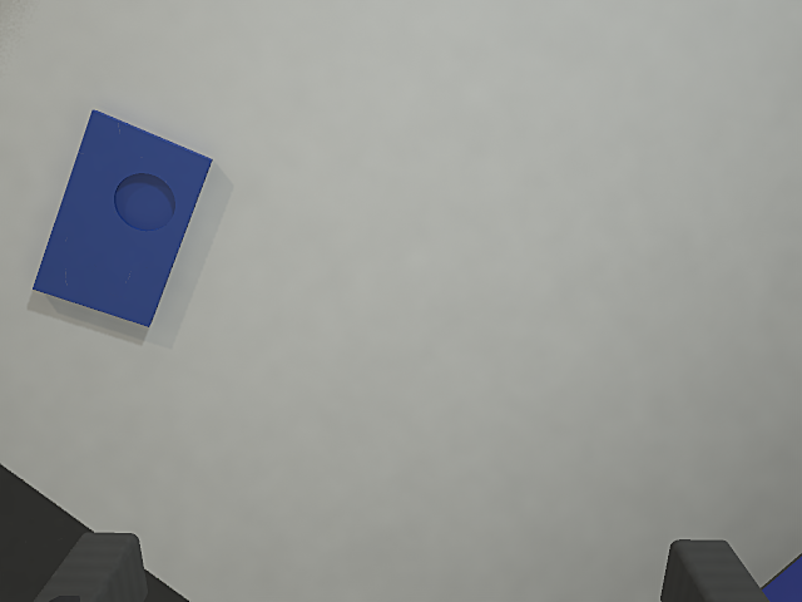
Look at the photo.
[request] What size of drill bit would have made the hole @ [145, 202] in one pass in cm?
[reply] ~3.6 centimetres.
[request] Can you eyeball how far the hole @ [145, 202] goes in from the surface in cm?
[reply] ~0.5 centimetres.
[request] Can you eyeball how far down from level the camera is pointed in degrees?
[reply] ~70°.
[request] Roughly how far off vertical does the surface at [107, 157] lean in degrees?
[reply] ~90°.
